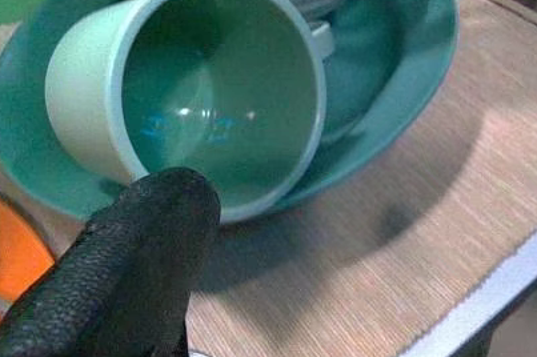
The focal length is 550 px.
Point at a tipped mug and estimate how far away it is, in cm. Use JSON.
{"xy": [192, 91], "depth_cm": 22.7}
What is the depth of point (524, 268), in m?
0.198
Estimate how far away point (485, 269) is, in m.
0.200
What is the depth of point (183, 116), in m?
0.228
